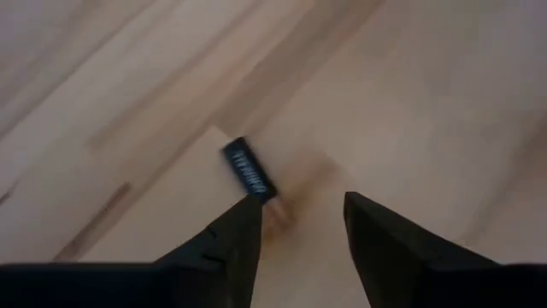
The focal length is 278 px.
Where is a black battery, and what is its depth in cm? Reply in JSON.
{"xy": [249, 169], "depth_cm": 12.7}
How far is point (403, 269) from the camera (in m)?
0.064
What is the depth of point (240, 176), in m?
0.127
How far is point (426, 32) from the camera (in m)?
0.155
